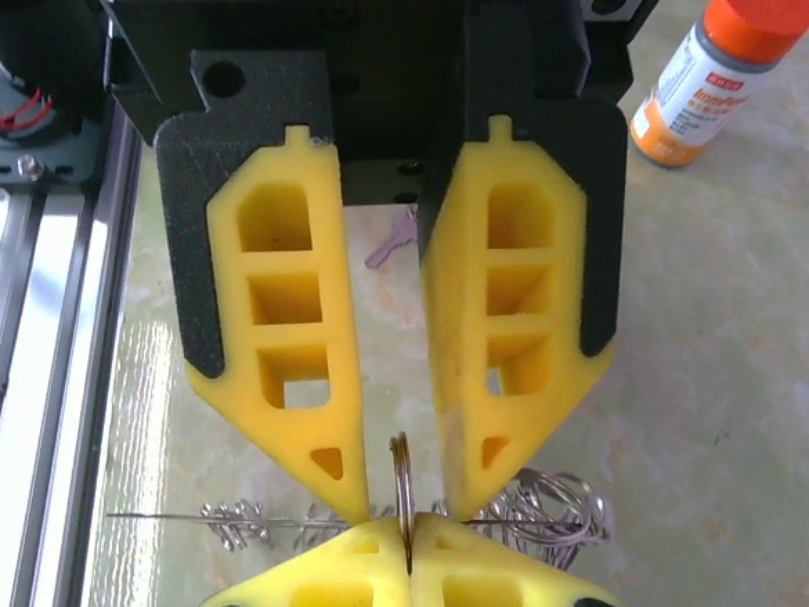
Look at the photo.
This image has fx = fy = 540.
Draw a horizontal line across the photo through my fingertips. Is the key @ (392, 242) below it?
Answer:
No.
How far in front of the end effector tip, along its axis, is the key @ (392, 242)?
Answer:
Approximately 256 mm.
